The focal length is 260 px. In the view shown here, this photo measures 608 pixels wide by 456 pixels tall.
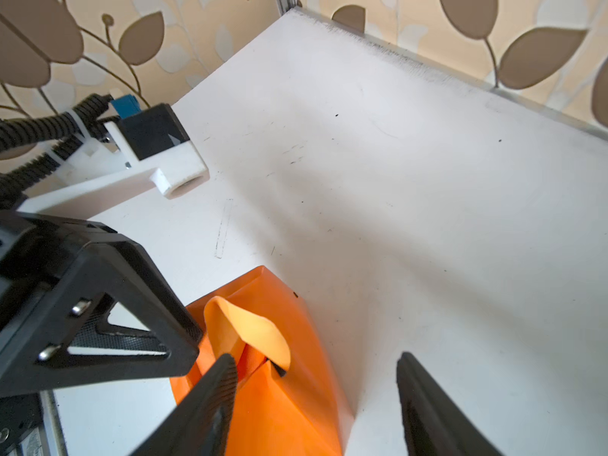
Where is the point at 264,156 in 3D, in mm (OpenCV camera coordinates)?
(-63, -111, 419)

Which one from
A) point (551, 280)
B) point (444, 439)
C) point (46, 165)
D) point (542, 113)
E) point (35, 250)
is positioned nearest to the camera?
point (444, 439)

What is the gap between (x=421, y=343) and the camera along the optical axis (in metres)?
0.265

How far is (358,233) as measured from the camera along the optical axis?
0.329 m

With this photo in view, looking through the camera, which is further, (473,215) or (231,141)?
(231,141)

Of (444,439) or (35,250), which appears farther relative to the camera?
(35,250)

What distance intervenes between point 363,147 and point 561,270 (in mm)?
269

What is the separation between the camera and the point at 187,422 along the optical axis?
0.065 meters

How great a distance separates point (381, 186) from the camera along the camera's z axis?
1.136ft

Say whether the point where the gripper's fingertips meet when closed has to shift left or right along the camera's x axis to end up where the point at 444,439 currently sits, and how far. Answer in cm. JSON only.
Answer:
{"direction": "right", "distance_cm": 3.0}

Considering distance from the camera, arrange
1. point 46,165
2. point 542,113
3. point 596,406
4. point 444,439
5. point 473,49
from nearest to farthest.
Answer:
point 444,439 → point 46,165 → point 596,406 → point 542,113 → point 473,49

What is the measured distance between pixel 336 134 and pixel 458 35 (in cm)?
23.4

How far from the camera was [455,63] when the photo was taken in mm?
410

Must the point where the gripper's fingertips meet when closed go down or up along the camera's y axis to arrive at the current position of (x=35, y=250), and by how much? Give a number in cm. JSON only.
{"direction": "up", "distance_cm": 3.9}

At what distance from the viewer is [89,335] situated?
14.9 centimetres

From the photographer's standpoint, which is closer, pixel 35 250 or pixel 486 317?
pixel 35 250

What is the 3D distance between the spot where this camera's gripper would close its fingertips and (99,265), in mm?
111

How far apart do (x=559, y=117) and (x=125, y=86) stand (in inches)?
29.46

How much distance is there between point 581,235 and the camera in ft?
0.868

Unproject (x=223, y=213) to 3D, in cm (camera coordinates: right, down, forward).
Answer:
(-12.1, -2.1, 39.4)

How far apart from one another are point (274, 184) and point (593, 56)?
42.3 centimetres

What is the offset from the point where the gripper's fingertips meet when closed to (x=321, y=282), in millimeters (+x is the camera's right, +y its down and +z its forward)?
(20, 14, 220)

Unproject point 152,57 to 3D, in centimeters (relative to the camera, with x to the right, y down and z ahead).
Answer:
(-30.7, -32.6, 52.7)

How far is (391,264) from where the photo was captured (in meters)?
0.303

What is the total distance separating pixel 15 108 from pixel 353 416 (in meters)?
0.680

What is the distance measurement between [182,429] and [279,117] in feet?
1.465

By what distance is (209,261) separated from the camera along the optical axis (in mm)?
367
